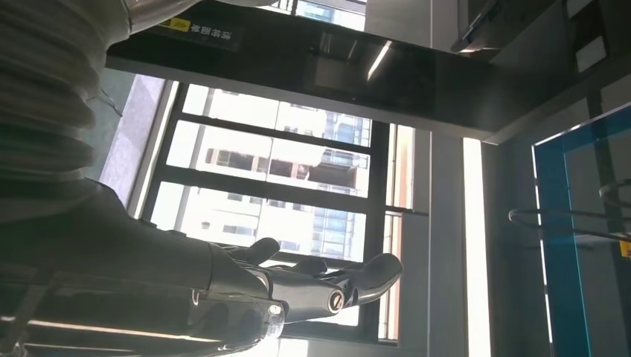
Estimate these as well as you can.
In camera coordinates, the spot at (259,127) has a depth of 289.1 cm.
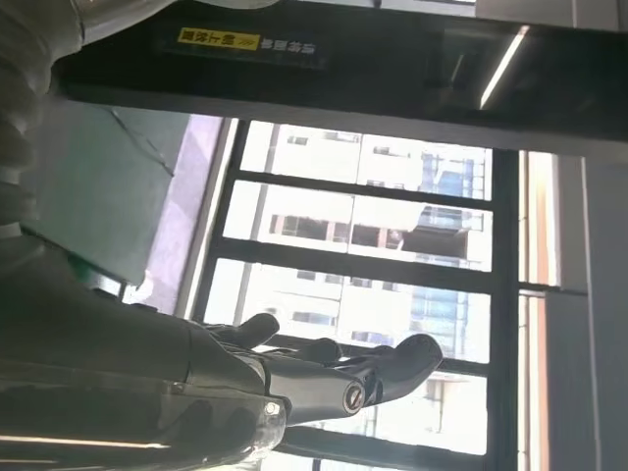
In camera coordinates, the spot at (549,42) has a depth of 42.6 cm.
